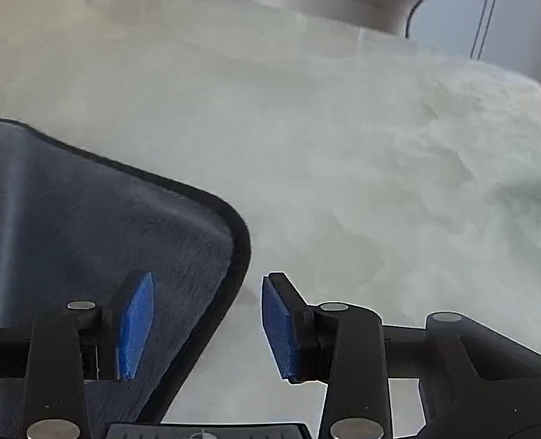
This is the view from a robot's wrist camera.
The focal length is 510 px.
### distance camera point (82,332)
In camera coordinates, point (82,332) has a depth of 96 millimetres.

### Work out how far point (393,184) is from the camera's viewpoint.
Point (393,184) is at a depth of 326 millimetres.

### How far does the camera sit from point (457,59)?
Point (457,59) sits 518 millimetres from the camera.

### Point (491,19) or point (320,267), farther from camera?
Of point (491,19) and point (320,267), the one with the larger depth is point (491,19).

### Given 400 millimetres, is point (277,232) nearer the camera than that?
Yes.

